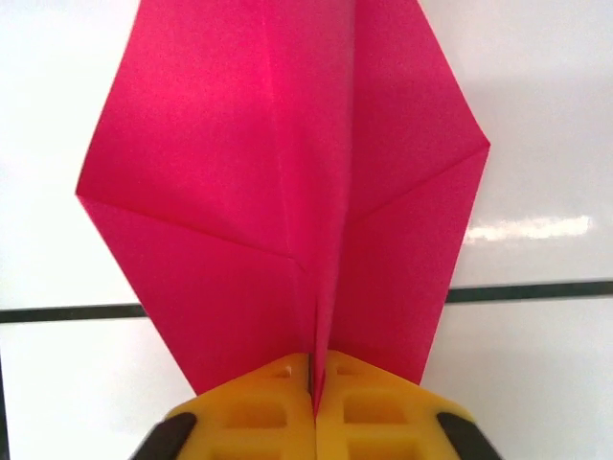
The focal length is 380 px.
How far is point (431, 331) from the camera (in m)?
0.092
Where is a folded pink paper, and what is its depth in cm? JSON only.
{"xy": [279, 192], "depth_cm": 9.6}
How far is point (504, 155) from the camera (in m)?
0.090
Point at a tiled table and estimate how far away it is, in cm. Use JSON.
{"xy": [536, 78], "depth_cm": 8.8}
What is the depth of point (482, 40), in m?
0.089
